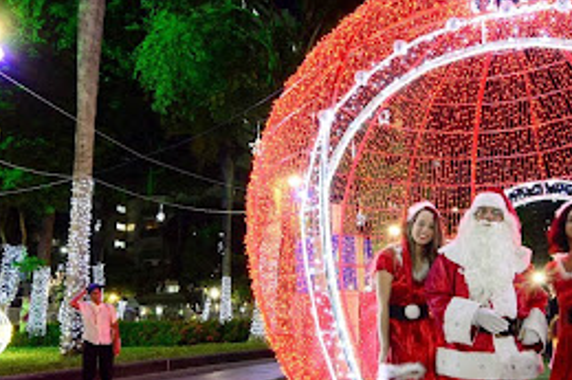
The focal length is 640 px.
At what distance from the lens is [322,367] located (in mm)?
4690

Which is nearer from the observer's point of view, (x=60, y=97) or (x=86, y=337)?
(x=86, y=337)

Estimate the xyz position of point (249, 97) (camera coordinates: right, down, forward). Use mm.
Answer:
(-870, -2304, 16438)

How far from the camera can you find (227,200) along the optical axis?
22.8 meters

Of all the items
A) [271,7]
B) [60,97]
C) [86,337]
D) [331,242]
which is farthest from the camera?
[60,97]

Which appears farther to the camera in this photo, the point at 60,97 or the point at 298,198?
the point at 60,97

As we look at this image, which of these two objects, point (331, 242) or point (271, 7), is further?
point (271, 7)

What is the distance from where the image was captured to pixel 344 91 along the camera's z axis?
15.4ft

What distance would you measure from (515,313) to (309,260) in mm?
1529

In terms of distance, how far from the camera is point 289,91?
5279 millimetres

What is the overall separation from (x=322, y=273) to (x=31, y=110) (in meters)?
20.7

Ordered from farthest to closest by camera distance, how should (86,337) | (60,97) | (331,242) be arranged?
(60,97) > (86,337) > (331,242)

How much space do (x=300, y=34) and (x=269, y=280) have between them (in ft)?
39.0

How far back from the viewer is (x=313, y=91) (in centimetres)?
496

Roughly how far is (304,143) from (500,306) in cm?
219

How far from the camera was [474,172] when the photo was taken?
7205 mm

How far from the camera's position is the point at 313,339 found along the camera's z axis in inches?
185

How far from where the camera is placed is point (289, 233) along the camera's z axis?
5.01m

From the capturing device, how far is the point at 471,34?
437 cm

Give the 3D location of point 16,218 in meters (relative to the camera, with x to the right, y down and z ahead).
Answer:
(-11.95, 1.33, 29.44)

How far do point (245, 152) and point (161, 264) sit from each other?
531 inches

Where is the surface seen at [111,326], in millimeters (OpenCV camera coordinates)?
(-2097, 1665, 7870)

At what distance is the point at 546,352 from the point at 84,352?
6.03 m
